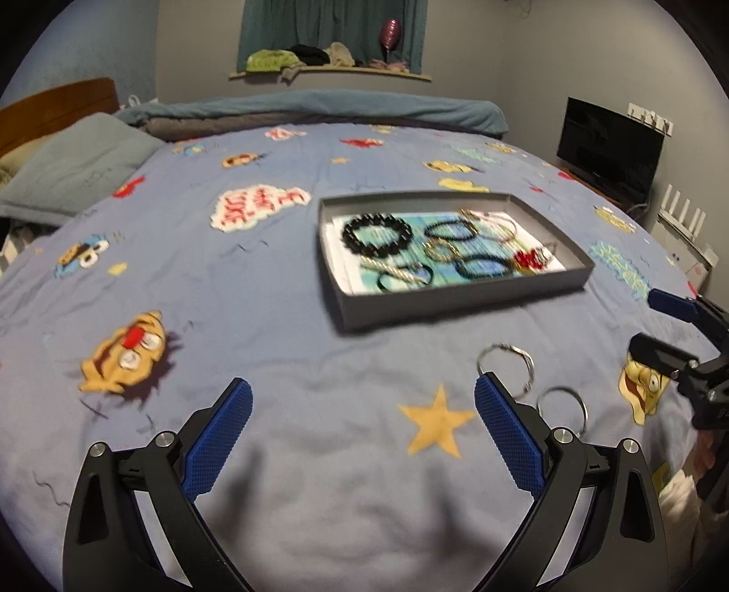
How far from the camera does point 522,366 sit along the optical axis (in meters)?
0.190

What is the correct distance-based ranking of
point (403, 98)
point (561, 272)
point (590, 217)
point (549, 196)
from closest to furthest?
point (561, 272) → point (590, 217) → point (549, 196) → point (403, 98)

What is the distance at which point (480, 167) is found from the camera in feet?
2.001

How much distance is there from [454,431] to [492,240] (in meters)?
0.261

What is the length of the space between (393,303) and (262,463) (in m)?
0.141

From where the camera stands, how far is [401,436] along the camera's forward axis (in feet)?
0.508

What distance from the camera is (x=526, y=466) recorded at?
0.062 m

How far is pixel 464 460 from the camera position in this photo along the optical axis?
14.5 centimetres

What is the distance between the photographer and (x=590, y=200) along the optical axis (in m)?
0.569

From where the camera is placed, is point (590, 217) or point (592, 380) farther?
point (590, 217)

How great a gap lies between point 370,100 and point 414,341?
1.185 m

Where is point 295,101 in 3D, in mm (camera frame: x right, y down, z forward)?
(-282, -810, 904)

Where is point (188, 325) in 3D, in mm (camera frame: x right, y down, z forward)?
(-151, 21, 207)

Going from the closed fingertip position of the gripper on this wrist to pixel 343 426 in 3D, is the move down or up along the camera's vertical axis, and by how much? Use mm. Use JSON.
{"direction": "down", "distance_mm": 41}

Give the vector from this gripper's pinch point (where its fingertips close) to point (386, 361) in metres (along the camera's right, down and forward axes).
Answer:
(0.015, 0.008, 0.063)

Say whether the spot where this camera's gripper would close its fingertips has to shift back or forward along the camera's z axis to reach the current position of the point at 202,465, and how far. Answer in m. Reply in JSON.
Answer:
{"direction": "back", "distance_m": 0.068}

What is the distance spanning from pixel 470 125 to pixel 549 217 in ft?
3.019

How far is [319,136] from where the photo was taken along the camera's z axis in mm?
768

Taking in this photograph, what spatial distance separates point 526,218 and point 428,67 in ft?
7.561

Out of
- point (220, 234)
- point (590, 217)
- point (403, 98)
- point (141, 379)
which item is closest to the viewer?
point (141, 379)

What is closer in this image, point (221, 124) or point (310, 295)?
point (310, 295)

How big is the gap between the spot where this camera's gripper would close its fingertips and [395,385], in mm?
58

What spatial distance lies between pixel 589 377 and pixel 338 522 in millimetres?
221

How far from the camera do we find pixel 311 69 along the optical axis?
158.5 centimetres

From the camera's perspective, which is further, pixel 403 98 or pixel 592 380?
pixel 403 98

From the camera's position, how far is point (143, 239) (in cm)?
30.0

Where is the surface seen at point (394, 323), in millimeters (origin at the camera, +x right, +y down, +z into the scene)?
(24, 18, 220)
